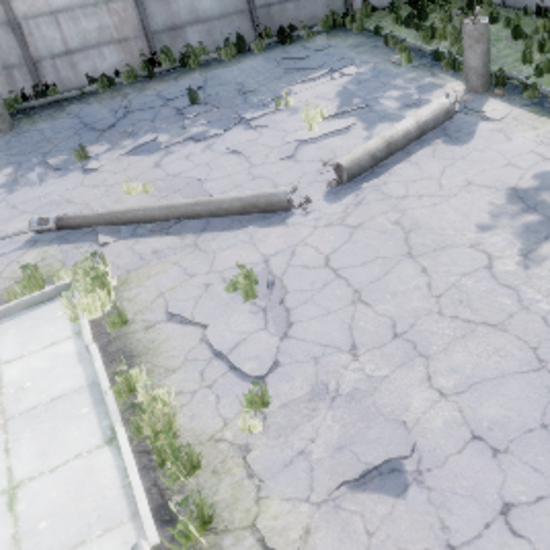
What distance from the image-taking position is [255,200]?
9.91 meters

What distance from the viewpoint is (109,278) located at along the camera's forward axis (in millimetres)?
9170

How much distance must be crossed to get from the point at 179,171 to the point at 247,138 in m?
1.55

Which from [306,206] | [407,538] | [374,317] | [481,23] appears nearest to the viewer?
[407,538]

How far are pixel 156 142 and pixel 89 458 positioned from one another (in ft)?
25.8

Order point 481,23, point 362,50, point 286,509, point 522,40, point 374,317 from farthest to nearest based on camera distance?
point 362,50 → point 522,40 → point 481,23 → point 374,317 → point 286,509

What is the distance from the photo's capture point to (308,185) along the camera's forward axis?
1054 centimetres

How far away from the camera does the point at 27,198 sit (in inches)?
479

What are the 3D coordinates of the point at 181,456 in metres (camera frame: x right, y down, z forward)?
(-0.77, 1.58, 6.11)

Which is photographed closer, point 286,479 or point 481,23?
point 286,479

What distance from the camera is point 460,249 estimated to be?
827 cm

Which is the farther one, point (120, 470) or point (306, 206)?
point (306, 206)

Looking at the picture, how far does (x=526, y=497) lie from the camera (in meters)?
5.28

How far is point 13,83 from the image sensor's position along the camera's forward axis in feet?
54.4

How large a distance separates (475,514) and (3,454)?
15.1ft

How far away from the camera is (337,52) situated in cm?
1627

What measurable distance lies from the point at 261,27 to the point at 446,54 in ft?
19.3

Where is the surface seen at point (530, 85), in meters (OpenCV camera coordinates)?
(4.87, -3.62, 11.70)

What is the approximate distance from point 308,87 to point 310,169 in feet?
13.4

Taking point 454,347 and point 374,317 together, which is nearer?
point 454,347

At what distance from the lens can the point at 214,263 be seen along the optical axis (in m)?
9.17

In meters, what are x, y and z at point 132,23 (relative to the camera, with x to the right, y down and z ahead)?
(-3.50, -6.41, 16.86)

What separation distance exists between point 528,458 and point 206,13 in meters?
15.2
